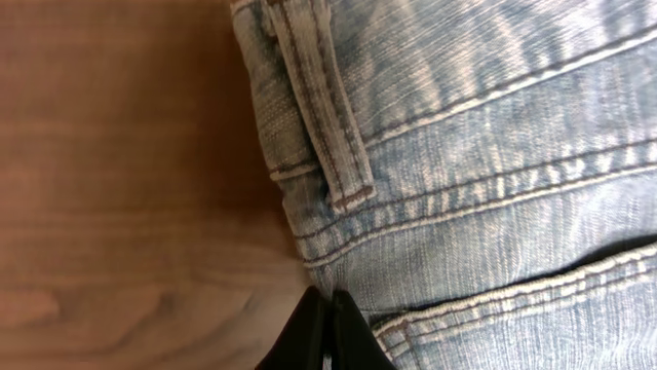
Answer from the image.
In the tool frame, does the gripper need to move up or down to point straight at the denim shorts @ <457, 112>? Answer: up
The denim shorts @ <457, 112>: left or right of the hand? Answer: right
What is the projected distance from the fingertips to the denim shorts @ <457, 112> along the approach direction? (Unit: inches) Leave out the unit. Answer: 1.1
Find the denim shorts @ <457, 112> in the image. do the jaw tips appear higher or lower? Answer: lower
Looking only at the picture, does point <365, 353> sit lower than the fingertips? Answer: yes
